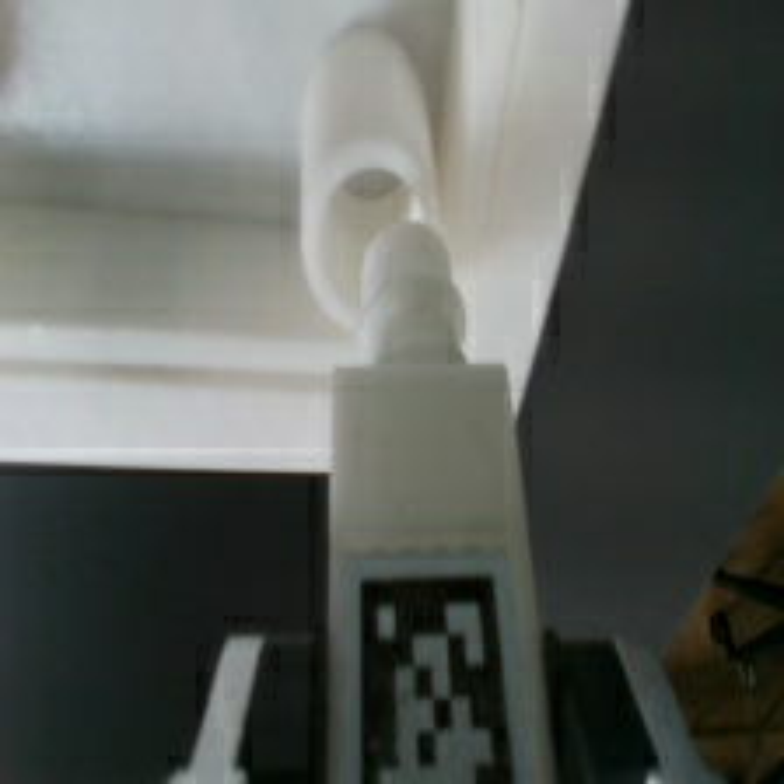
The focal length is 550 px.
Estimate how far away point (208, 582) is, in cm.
23.1
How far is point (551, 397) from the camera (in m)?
0.200
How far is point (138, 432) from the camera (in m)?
0.140
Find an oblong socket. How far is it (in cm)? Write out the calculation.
Location: (362, 148)
Opposite edges: (304, 176), (437, 180)
Apparent span = sqrt((437 - 304)^2 + (180 - 176)^2) = 133 px
True span ≈ 2.9 cm
Depth = focal length * true span / apparent span = 550 * 2.9 / 133 = 12.0 cm
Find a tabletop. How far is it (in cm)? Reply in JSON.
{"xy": [134, 575], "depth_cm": 22.4}
